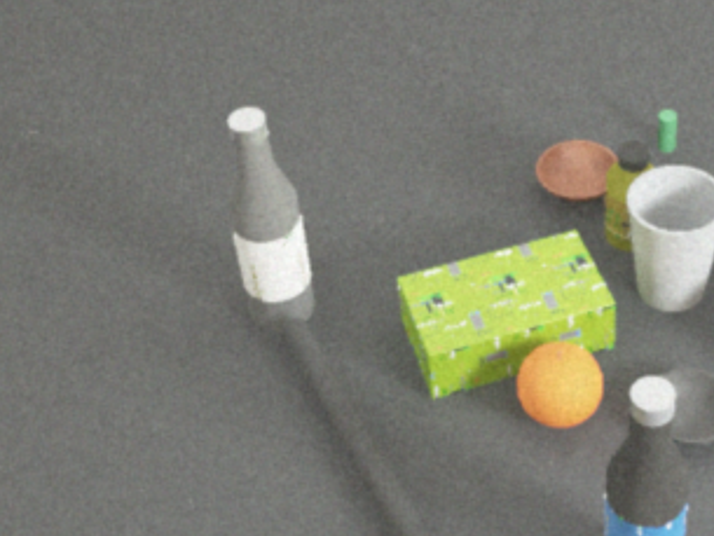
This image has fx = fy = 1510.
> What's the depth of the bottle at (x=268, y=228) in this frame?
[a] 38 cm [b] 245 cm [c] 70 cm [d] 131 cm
[d]
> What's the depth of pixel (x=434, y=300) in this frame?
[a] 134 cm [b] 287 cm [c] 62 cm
[a]
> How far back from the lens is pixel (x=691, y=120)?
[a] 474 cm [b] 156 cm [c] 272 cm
[b]
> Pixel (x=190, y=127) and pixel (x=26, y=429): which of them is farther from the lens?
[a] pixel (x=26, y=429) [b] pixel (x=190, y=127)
[b]
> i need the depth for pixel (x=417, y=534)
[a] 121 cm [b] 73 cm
[a]
